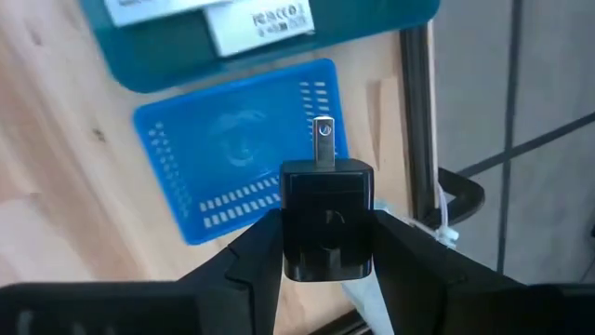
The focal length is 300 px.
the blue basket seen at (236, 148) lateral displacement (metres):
0.070 left
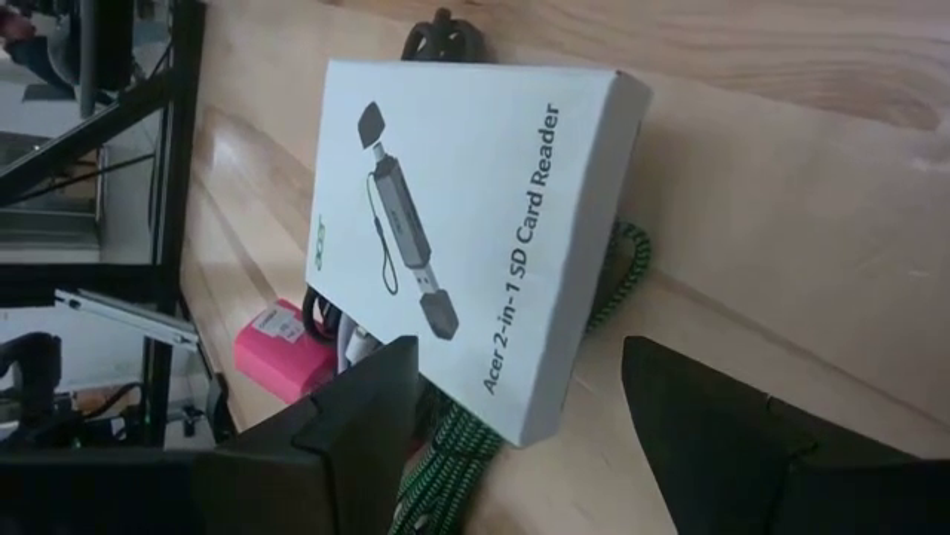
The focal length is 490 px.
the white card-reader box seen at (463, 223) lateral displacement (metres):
0.014 left
